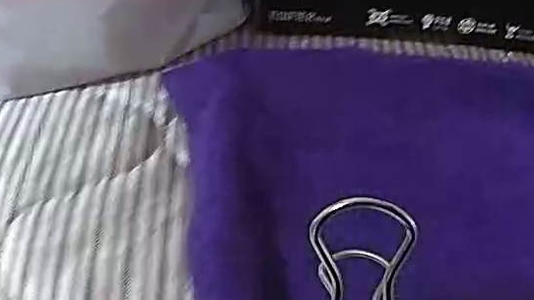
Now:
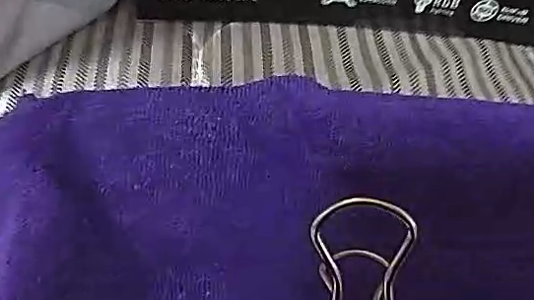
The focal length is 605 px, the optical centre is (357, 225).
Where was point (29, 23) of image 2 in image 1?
[198, 25]
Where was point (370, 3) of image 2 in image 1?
[396, 23]
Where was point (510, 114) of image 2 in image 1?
[473, 65]
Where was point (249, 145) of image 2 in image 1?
[334, 76]
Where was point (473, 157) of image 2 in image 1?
[454, 88]
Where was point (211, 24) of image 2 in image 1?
[300, 36]
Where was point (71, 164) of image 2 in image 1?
[244, 77]
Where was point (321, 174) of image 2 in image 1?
[371, 93]
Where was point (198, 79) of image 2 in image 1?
hidden
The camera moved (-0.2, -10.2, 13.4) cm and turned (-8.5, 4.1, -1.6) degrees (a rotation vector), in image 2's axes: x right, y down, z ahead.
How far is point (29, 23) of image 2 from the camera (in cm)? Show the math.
In image 1: (198, 25)
Lens distortion: too large to triangulate
Depth ≈ 17.9 cm
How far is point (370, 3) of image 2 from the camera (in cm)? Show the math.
In image 1: (396, 23)
Lens distortion: too large to triangulate
Depth ≈ 23.3 cm
